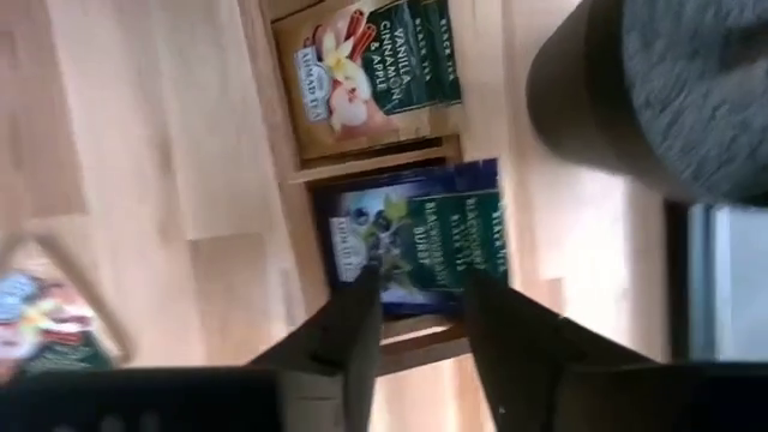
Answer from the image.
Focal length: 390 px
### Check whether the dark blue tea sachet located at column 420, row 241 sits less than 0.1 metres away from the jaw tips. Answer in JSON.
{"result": true}

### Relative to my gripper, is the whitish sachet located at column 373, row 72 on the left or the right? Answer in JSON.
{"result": "left"}

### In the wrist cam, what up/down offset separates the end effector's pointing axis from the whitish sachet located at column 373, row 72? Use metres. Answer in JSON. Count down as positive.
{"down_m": -0.055}

